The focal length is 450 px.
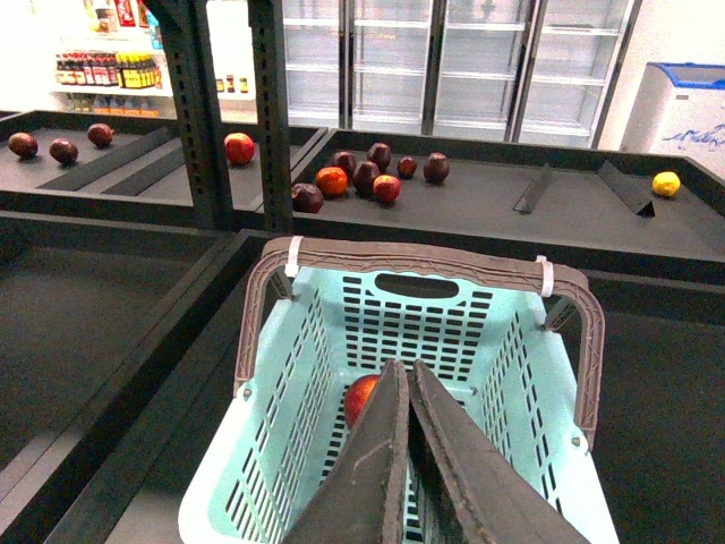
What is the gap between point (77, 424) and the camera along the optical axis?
500 mm

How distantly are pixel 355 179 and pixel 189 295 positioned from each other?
0.672m

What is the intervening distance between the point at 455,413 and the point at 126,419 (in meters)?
0.590

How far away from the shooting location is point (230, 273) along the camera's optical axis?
81.7 centimetres

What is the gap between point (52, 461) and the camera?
46.0 centimetres

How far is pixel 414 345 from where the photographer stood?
2.037ft

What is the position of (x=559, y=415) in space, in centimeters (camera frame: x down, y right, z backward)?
(11.3, 16.0, -36.4)

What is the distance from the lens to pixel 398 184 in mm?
1211

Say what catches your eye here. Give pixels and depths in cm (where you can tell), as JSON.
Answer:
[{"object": "apple", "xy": [360, 400]}, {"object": "basket", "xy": [532, 373], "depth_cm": 44.1}]

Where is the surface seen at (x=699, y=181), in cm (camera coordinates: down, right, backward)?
(-28.1, 100.2, -132.9)

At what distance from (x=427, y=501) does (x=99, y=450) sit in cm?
55.6

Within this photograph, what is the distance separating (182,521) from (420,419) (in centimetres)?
27.9

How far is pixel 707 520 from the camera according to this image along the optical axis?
19.32 inches

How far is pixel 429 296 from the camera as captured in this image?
1.929ft

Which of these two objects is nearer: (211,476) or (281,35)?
(211,476)

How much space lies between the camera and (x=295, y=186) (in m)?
1.092

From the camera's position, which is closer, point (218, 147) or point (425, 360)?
point (425, 360)

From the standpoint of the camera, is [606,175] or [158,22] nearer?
[158,22]
